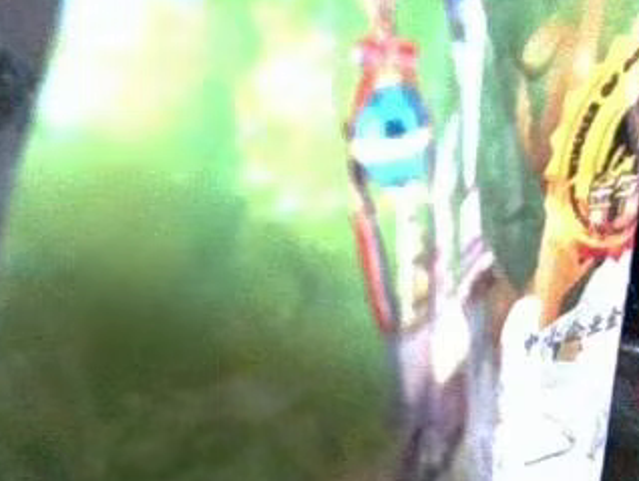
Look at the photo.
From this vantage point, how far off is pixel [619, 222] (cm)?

6.6 centimetres

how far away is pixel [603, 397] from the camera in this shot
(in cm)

6.4 centimetres

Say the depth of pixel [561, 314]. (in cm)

6.4 centimetres

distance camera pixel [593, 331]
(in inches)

2.5 inches

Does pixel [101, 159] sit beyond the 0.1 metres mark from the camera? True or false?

False

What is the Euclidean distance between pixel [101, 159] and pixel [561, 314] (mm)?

36 millimetres

